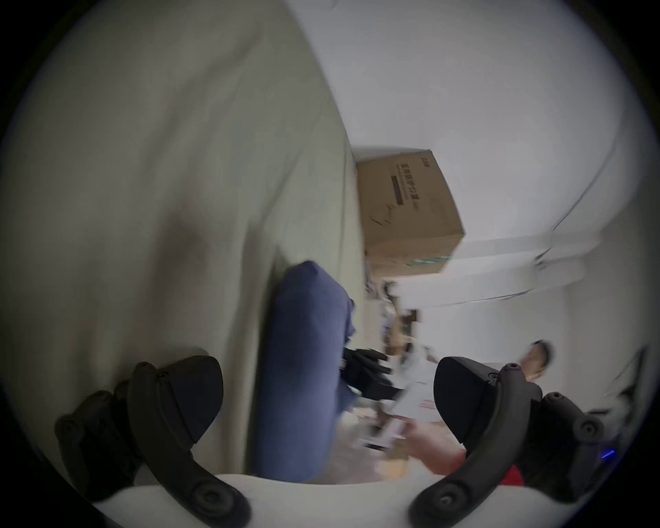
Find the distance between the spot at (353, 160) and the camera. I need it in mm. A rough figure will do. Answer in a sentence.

It's about 990 mm away.

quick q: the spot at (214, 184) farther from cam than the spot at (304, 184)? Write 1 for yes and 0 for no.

0

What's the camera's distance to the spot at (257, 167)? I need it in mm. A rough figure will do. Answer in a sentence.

I'd say 143 mm.

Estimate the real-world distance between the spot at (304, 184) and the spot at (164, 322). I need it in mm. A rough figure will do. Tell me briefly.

roughly 221 mm

